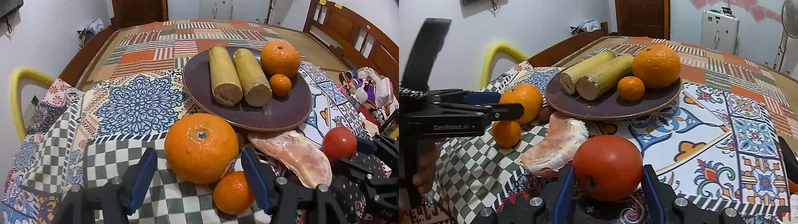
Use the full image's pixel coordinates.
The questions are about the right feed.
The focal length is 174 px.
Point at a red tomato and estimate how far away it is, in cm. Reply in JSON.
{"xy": [608, 166], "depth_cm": 10.3}
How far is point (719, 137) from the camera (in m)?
0.166
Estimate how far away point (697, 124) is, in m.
0.185
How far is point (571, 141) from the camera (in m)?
0.148
